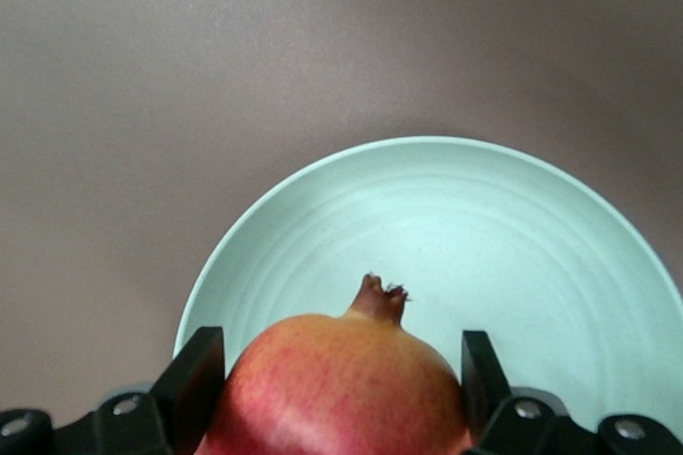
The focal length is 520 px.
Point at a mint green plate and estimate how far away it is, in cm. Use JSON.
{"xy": [501, 245], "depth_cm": 23.8}
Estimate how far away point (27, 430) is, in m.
0.102
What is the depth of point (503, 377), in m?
0.123
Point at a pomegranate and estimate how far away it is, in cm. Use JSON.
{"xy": [330, 400], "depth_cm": 12.3}
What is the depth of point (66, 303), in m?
0.255
